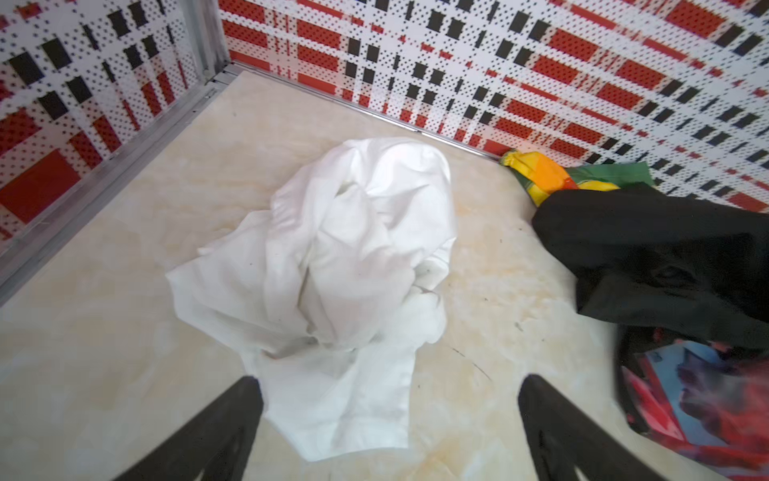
Compared with the jaws, is the cloth at (313, 289) on the left or the right?
I'm going with left.

How far would my fingertips travel in a straight line to get to the black garment at (666, 259), in millimetres?
The fingertips are 409 mm from the black garment at (666, 259).

